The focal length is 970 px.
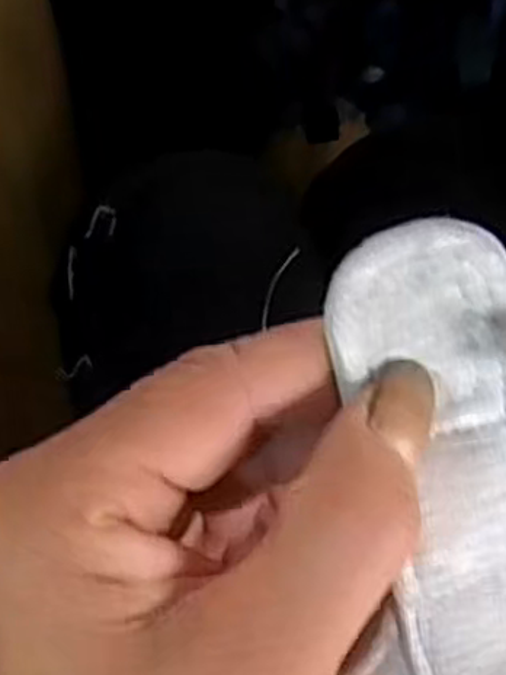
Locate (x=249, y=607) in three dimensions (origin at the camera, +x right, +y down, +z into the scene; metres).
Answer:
(-0.001, 0.042, 0.149)

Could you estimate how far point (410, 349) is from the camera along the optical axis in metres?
0.17

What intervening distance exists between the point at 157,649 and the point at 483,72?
699 mm

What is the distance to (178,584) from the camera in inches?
6.16

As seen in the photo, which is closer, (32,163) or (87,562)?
(87,562)

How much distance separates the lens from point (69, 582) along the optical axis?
15.2cm

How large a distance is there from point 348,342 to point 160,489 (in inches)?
1.59

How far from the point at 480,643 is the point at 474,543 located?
23mm

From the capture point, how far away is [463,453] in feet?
0.57

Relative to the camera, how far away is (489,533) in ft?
0.58

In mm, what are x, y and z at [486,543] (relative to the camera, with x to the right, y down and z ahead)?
(43, 38, 178)

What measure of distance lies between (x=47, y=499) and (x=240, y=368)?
39 millimetres

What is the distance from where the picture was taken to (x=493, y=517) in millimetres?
177

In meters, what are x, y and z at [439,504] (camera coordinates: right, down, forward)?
(0.034, 0.030, 0.175)

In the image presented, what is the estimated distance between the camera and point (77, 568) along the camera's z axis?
152mm

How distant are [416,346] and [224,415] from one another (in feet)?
0.12

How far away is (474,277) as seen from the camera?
0.543 ft

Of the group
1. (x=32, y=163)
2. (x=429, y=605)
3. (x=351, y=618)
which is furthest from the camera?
(x=32, y=163)

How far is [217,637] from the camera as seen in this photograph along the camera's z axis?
14.8cm

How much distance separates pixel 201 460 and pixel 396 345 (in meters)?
0.04

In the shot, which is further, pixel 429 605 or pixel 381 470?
pixel 429 605

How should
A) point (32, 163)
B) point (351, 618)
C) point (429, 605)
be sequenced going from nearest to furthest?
point (351, 618) < point (429, 605) < point (32, 163)

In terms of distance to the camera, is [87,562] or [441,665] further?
[441,665]
